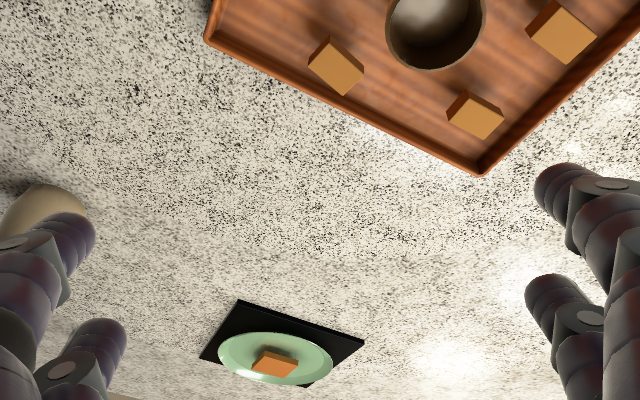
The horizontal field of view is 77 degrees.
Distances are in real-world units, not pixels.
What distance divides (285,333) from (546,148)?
725 mm

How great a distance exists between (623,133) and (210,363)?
1196mm

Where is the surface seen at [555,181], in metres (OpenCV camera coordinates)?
(0.077, -0.006, 0.132)

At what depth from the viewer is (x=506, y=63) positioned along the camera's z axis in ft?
1.74

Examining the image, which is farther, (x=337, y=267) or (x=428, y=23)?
(x=337, y=267)

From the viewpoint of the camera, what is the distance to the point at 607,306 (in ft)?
0.25

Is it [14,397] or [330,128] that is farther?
[330,128]

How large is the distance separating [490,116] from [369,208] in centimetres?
28.5

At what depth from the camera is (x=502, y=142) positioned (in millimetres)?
602

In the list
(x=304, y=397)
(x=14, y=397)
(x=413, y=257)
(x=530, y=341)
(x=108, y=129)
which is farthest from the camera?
(x=304, y=397)

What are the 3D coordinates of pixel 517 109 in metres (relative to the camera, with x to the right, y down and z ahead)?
(0.281, -0.129, 0.575)

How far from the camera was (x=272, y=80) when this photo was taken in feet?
1.91

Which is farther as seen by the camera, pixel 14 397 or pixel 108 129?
pixel 108 129

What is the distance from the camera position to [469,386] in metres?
1.24

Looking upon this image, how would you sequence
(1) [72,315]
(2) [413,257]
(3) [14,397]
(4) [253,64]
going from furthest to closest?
1. (1) [72,315]
2. (2) [413,257]
3. (4) [253,64]
4. (3) [14,397]

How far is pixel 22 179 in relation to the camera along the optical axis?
0.76 m

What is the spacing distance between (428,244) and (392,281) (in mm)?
142

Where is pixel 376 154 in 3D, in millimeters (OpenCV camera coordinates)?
(92, -74, 658)

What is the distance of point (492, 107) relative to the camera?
52.6cm

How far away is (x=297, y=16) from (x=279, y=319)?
0.74m

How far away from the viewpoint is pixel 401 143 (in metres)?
0.64

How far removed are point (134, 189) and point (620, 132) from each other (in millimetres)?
809

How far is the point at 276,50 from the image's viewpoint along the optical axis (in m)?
0.54
